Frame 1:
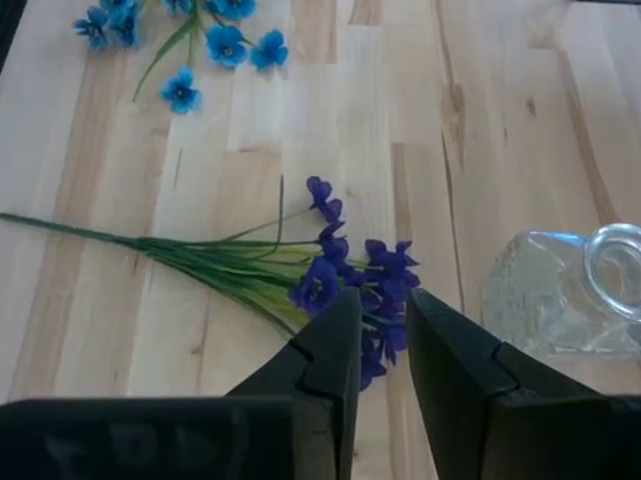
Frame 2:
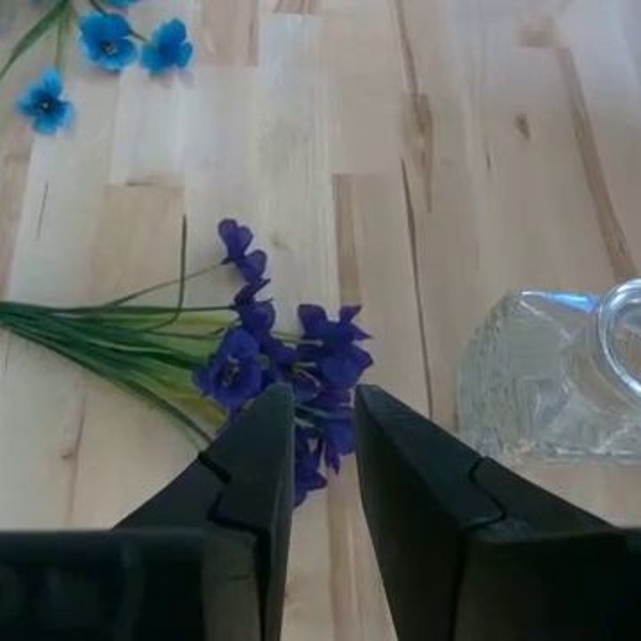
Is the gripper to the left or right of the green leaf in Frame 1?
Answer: right
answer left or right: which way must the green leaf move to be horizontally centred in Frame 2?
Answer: right
